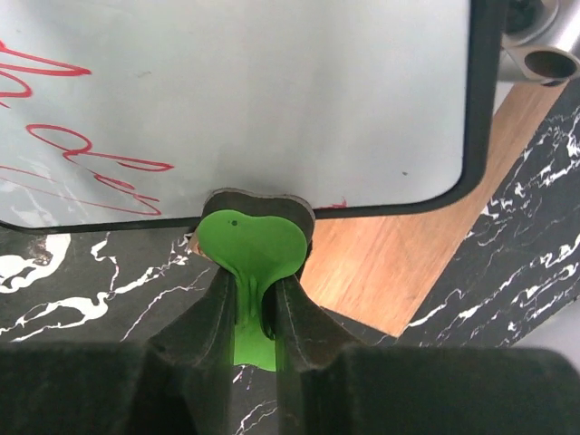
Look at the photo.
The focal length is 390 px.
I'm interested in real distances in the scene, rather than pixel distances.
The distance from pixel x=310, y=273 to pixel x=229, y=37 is 21 cm.
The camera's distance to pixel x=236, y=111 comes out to 10 cm.
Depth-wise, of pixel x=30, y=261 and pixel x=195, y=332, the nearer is pixel x=195, y=332.
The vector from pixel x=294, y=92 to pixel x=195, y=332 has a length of 6 cm.
